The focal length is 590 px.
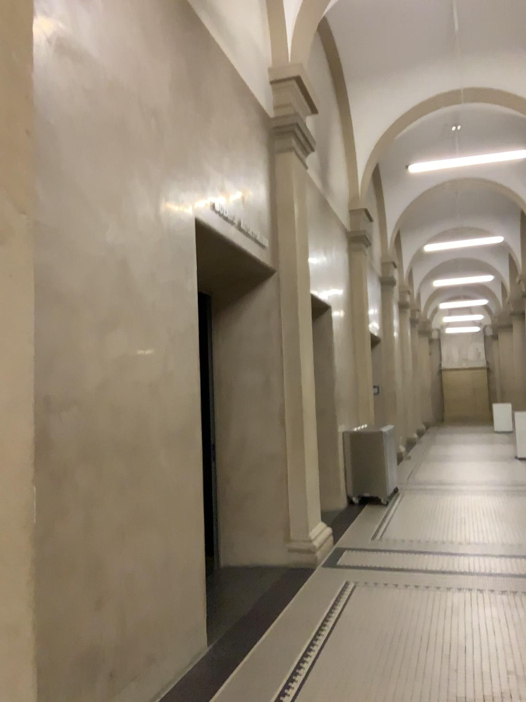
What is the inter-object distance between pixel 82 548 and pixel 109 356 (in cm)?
88

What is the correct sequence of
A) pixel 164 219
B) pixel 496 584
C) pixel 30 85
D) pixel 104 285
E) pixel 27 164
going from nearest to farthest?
1. pixel 27 164
2. pixel 30 85
3. pixel 104 285
4. pixel 164 219
5. pixel 496 584

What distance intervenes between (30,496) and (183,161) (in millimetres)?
2662

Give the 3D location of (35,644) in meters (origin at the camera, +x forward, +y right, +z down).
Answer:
(1.76, -0.68, 0.88)

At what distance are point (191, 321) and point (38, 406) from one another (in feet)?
5.06

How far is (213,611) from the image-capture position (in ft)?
13.5

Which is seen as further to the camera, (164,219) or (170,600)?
(164,219)

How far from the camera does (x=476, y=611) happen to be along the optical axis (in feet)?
13.1

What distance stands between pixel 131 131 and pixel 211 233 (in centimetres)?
116

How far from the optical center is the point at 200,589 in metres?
3.65

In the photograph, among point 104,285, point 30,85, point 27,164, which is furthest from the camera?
point 104,285

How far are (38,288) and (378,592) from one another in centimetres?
342

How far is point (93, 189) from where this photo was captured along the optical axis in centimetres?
280

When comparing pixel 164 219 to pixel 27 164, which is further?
pixel 164 219

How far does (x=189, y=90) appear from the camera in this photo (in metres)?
3.99

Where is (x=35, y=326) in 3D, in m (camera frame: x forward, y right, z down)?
(2.36, -0.91, -0.09)

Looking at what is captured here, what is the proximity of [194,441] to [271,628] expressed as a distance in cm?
135

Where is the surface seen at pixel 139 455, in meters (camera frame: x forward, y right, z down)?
(3.06, -0.65, 0.55)

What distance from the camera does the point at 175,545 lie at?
3367 millimetres

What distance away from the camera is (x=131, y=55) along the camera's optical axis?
10.6 ft

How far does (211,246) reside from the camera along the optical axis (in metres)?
4.50

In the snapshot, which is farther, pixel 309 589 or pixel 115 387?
pixel 309 589

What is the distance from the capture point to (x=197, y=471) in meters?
3.74
